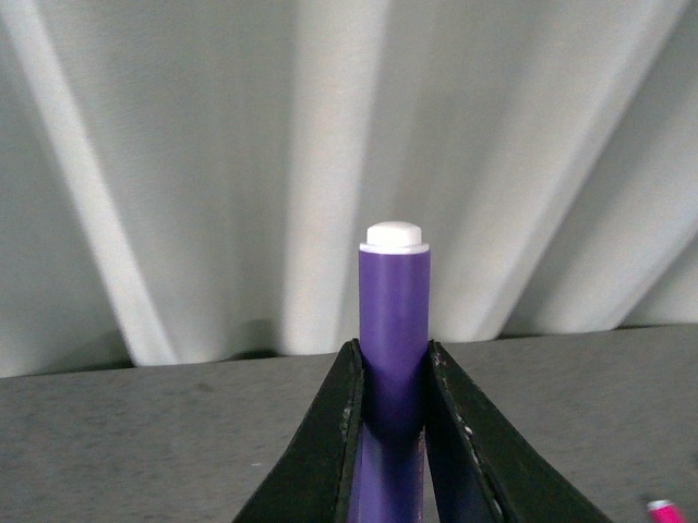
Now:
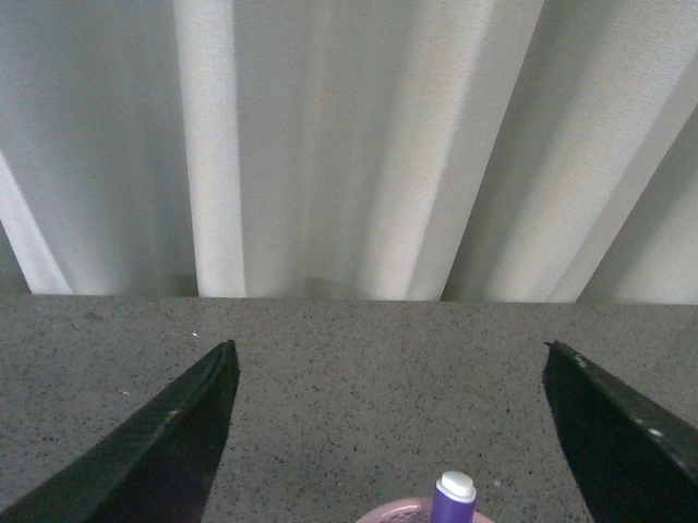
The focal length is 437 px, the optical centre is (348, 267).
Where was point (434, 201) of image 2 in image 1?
[512, 268]
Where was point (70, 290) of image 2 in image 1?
[176, 358]
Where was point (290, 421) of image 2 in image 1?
hidden
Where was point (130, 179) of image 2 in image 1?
[234, 266]
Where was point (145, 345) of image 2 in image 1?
[259, 414]
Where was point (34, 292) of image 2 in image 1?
[142, 364]
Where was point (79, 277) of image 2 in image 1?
[186, 351]
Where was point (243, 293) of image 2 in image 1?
[334, 346]
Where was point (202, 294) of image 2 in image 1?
[290, 350]
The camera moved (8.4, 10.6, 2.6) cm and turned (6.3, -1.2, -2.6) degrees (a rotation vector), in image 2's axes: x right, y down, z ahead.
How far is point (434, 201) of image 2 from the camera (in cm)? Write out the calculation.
Same point in image 1: (512, 268)
Lens distortion: small
Without the rotation = (512, 268) rotated by (-6.3, 1.2, 2.6) degrees = (522, 324)
Disparity in y = 324 - 201 = 123 px
Pixels from centre = 324 - 267 = 57 px
Depth = (focal length * move down - pixels from centre * move ahead) / disparity = (437 * 10.6 - 57 * 2.6) / 123 = (4632.2 - 148.2) / 123 = 4484 / 123 = 36.5 cm
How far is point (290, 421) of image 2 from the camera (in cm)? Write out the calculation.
Same point in image 1: hidden, so can't triangulate
Depth by eye ~ 30.6 cm
